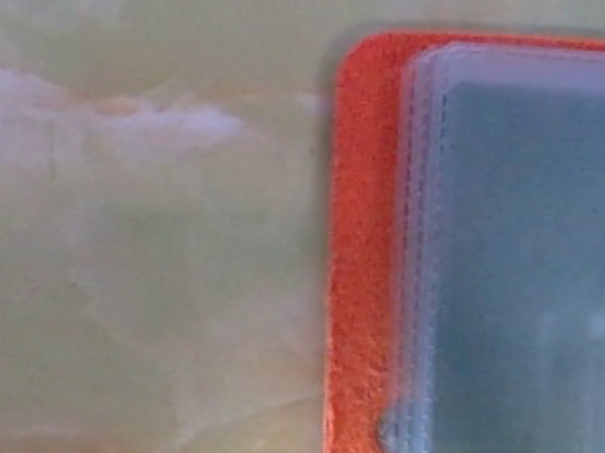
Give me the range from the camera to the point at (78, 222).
around 9.8 centimeters
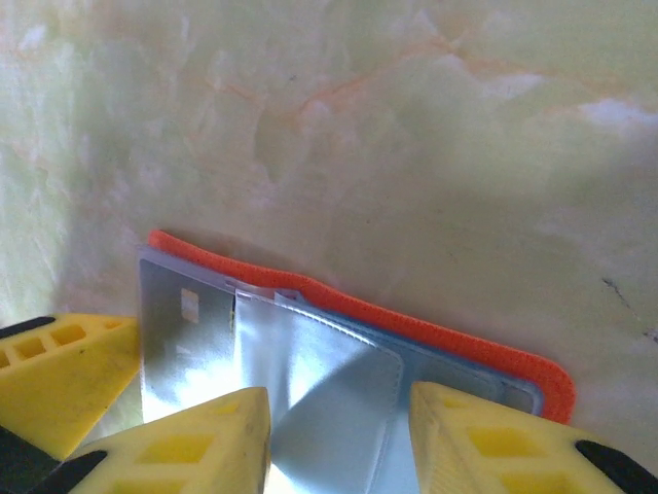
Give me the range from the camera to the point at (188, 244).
around 14.5 centimeters
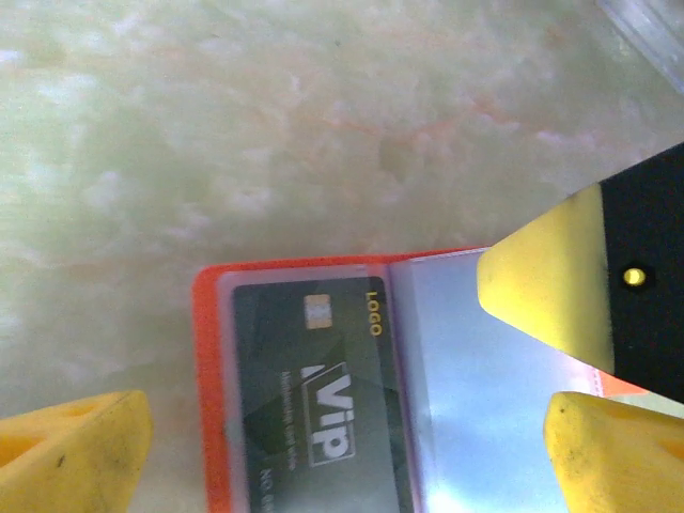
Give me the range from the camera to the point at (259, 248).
around 15.5 centimeters
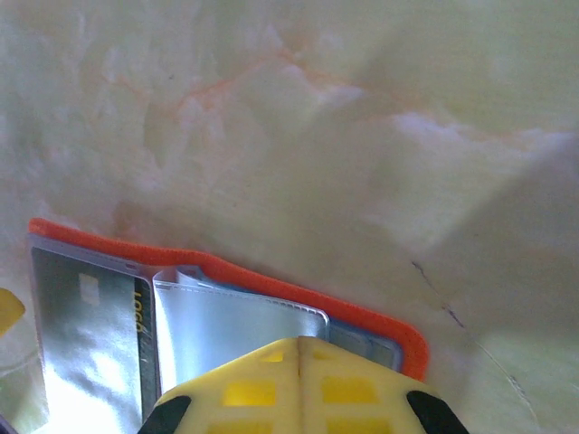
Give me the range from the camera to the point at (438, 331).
around 8.1 centimeters
